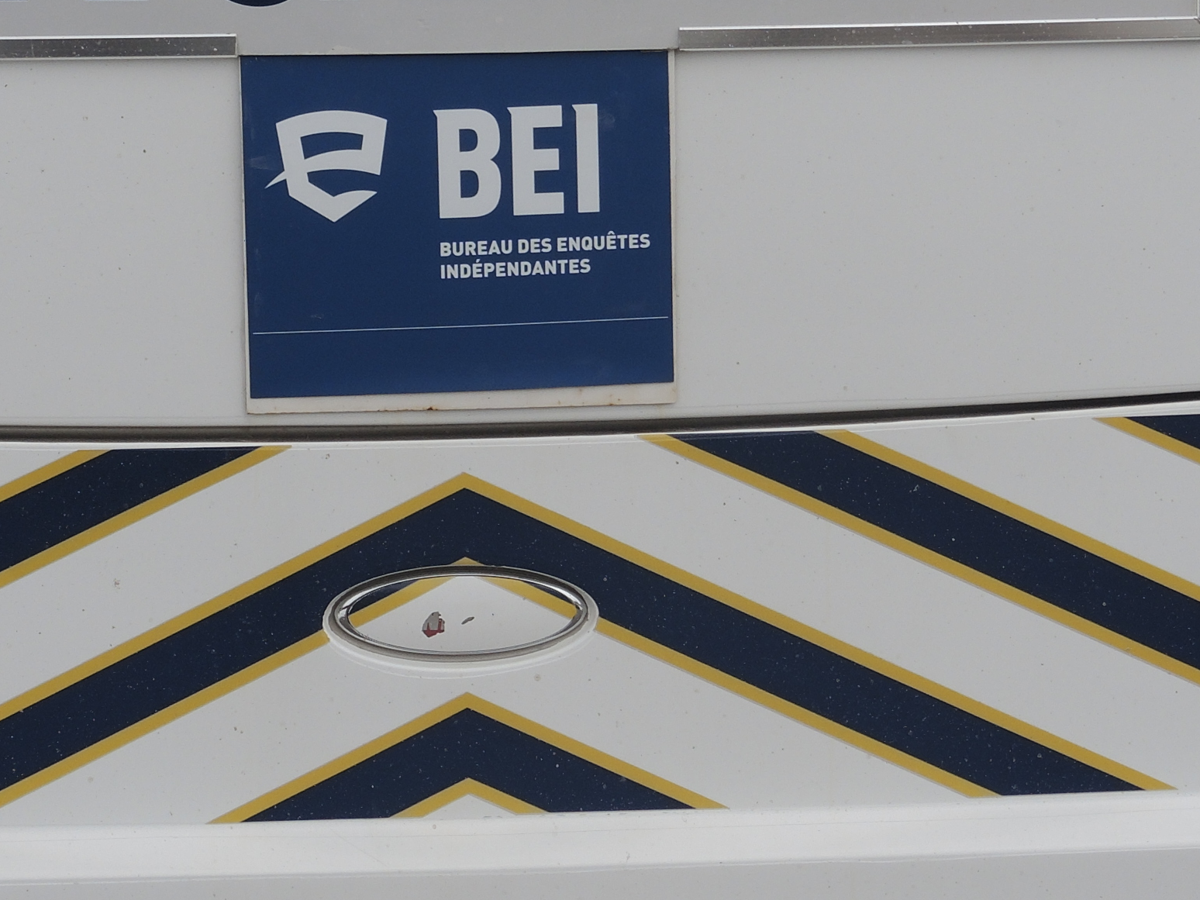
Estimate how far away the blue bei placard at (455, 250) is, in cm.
349.4
